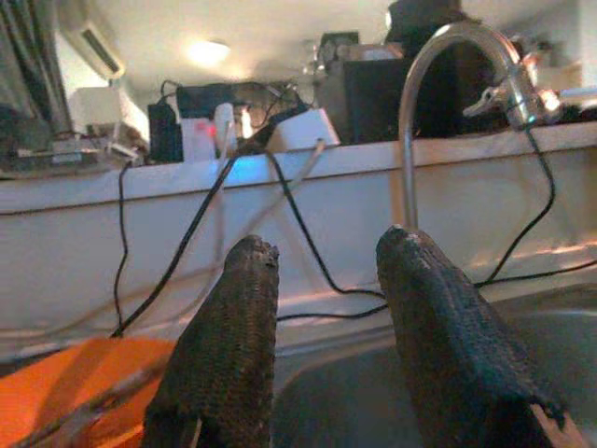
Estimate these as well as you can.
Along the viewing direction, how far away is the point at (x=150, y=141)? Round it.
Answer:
Approximately 20 in.
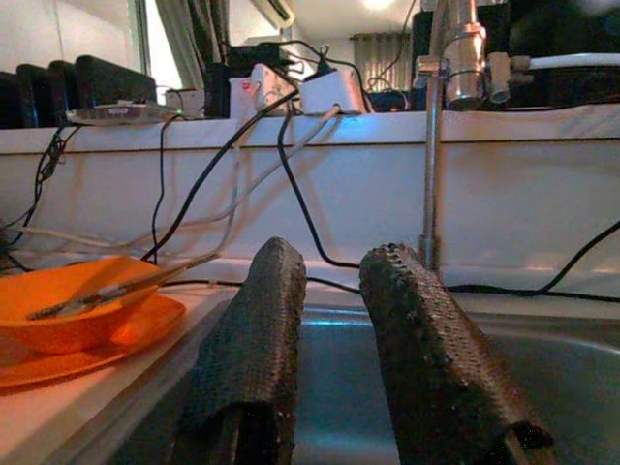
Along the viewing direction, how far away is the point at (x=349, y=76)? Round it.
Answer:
Approximately 18 in.
